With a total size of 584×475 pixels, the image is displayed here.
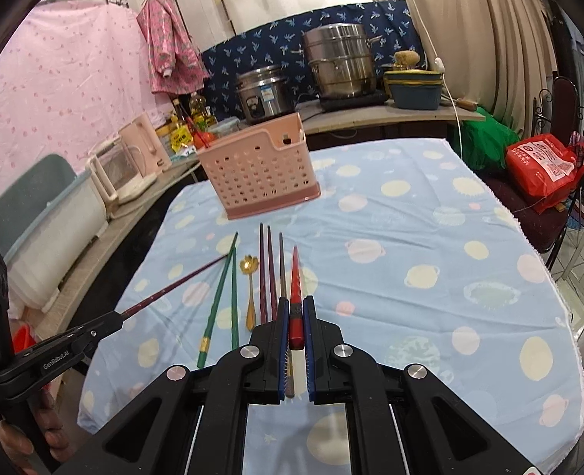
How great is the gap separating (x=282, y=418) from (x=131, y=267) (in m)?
0.888

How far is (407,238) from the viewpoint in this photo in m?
0.281

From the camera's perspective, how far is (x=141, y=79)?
88.2 centimetres

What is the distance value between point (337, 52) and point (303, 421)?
1007 mm

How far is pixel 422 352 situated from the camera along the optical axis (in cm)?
17.1

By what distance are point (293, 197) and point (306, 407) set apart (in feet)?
1.094

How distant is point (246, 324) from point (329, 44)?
93.5 centimetres

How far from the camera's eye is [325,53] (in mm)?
697

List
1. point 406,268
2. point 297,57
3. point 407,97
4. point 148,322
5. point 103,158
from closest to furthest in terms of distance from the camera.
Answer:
point 406,268, point 148,322, point 407,97, point 103,158, point 297,57

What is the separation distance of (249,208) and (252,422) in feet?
1.155

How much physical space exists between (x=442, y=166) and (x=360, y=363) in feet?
1.534

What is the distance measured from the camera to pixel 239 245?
0.379 meters

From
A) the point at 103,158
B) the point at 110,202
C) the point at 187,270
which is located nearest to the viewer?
the point at 187,270

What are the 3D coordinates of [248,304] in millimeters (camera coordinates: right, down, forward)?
(-54, 81, 279)

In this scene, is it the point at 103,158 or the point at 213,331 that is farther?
the point at 103,158

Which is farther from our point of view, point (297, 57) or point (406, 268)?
point (297, 57)

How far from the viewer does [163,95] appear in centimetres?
102.5

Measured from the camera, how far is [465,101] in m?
0.606

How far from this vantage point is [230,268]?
0.340 metres

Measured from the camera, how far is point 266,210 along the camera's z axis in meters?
0.431

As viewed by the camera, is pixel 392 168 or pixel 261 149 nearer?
pixel 261 149

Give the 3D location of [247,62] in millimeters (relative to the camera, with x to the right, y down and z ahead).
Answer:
(-247, -956, 1030)

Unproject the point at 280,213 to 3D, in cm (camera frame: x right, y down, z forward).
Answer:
(-2.1, -4.3, 41.5)
